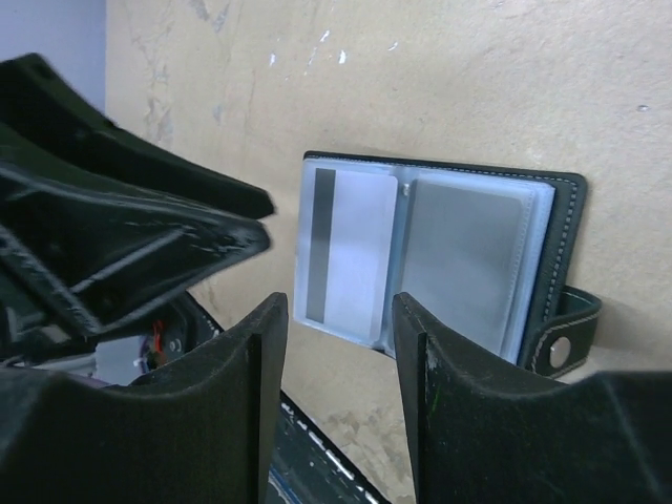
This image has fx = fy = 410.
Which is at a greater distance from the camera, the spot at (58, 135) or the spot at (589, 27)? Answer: the spot at (58, 135)
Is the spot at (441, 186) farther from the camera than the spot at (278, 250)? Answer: no
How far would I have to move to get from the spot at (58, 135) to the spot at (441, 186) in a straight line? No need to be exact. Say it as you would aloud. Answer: seventeen centimetres
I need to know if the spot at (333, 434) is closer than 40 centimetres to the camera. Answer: yes
